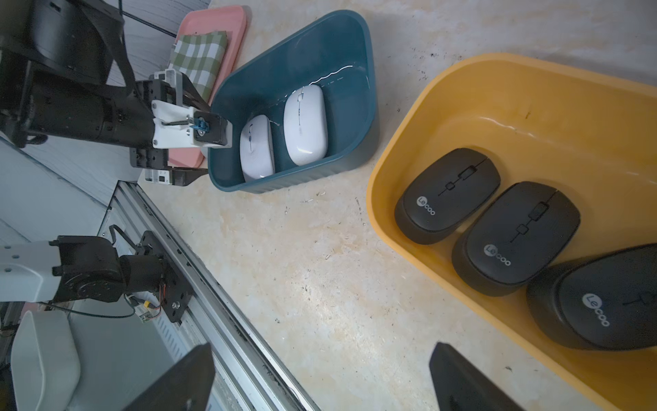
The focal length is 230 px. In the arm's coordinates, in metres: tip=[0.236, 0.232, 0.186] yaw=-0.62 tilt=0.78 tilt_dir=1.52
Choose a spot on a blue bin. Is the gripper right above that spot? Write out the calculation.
Blue bin: pixel (325, 54)
Going straight down, the gripper lands at: (402, 292)
Gap right in the picture ≈ -0.075 m
Gap up in the picture ≈ 0.271 m
Picture right, in the arm's axes = (cos(yaw), sin(yaw)) = (cos(-0.62), sin(-0.62)) = (0.814, -0.581)
Picture up, in the arm's axes = (-sin(yaw), cos(yaw)) = (0.581, 0.814)
Move = gap right · picture right + gap up · picture up = -0.075 · (0.814, -0.581) + 0.271 · (0.581, 0.814) = (0.096, 0.264) m
Goal = tip + move = (0.236, 0.232) + (0.096, 0.264) = (0.332, 0.496) m
Distance to move = √(0.096² + 0.264²) = 0.281 m
Lined up (within 0.02 m)? 0.281 ≥ 0.02, so no
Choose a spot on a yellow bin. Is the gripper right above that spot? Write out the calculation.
Yellow bin: pixel (562, 124)
Going straight down, the gripper lands at: (402, 292)
Gap right in the picture ≈ 0.134 m
Gap up in the picture ≈ 0.132 m
Picture right, in the arm's axes = (cos(yaw), sin(yaw)) = (cos(-0.62), sin(-0.62)) = (0.814, -0.581)
Picture up, in the arm's axes = (-sin(yaw), cos(yaw)) = (0.581, 0.814)
Move = gap right · picture right + gap up · picture up = 0.134 · (0.814, -0.581) + 0.132 · (0.581, 0.814) = (0.186, 0.030) m
Goal = tip + move = (0.236, 0.232) + (0.186, 0.030) = (0.422, 0.262) m
Distance to move = √(0.186² + 0.030²) = 0.188 m
Lined up (within 0.02 m)? 0.188 ≥ 0.02, so no
